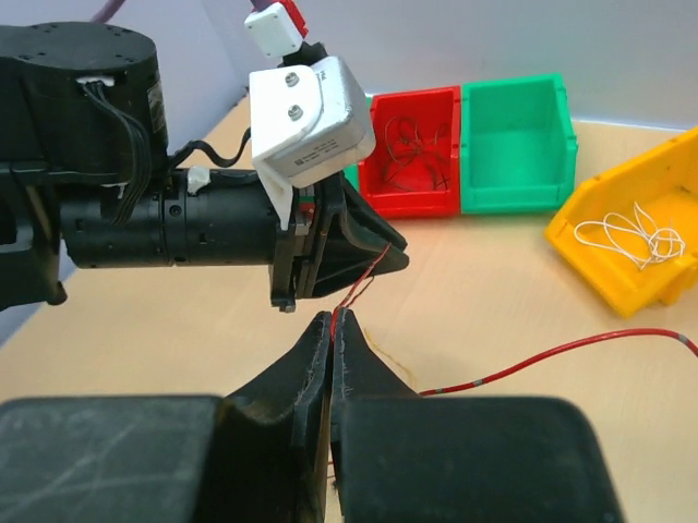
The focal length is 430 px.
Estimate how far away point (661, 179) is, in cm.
44.6
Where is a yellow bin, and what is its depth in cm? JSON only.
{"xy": [660, 180], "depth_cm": 44.8}
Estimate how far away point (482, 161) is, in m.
0.569
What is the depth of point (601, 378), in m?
0.379
